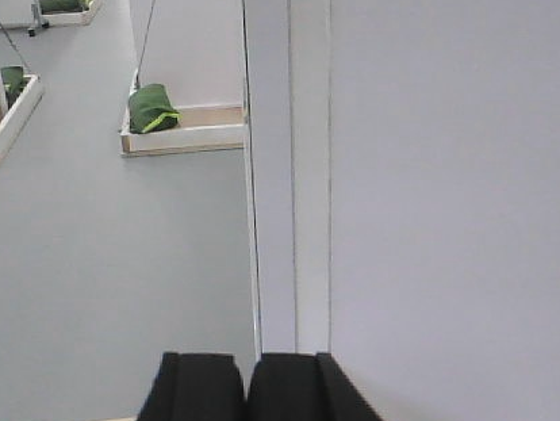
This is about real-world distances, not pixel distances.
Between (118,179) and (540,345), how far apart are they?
2059 millimetres

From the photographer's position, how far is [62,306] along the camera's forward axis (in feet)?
5.764

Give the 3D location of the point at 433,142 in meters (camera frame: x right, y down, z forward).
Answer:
(0.121, -0.053, 0.540)

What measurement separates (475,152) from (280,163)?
160 millimetres

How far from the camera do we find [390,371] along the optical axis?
63.1 centimetres

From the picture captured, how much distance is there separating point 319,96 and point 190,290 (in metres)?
1.380

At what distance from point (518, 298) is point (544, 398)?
0.125 m

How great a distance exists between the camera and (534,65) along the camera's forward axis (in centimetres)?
52.5

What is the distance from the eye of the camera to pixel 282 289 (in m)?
0.565

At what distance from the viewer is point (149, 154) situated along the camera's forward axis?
271.6cm

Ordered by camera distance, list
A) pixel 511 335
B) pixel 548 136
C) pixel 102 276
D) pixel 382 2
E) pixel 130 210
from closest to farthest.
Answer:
pixel 382 2, pixel 548 136, pixel 511 335, pixel 102 276, pixel 130 210

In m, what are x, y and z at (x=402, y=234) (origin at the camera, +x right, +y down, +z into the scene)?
(0.103, 0.021, 0.572)

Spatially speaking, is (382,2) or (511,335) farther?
(511,335)

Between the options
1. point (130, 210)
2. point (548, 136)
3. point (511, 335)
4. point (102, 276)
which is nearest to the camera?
point (548, 136)

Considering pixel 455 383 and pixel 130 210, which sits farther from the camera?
pixel 130 210

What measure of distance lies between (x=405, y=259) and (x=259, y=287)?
0.129m

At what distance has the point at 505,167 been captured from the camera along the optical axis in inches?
22.01

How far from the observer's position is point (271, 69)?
48.0cm

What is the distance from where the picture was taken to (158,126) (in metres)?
2.748

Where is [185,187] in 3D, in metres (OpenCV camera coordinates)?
(-0.342, -0.084, 2.429)

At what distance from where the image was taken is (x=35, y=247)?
205.9cm

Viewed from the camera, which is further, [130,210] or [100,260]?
[130,210]

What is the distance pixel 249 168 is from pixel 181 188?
1.922 meters
